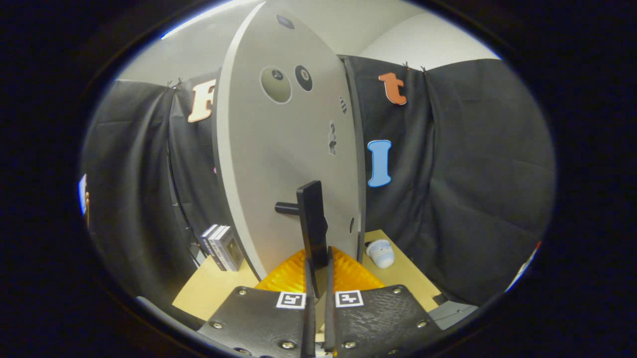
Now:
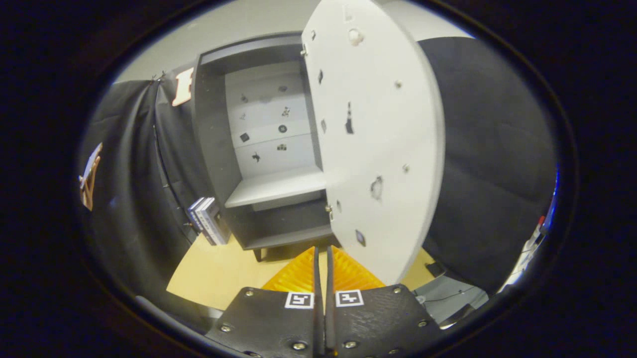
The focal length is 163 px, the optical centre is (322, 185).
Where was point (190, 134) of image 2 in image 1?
[202, 157]
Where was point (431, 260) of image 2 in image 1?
[437, 292]
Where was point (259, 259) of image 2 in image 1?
hidden
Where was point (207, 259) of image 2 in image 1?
[216, 283]
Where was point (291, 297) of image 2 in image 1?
on the gripper
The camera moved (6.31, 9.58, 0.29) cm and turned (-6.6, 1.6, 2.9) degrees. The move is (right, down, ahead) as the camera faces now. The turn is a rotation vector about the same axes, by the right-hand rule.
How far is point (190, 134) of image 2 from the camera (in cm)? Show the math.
In image 1: (202, 157)
Lens distortion: too large to triangulate
Depth ≈ 58.7 cm
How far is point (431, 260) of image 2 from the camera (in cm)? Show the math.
In image 1: (437, 292)
Lens distortion: too large to triangulate
Depth ≈ 45.8 cm
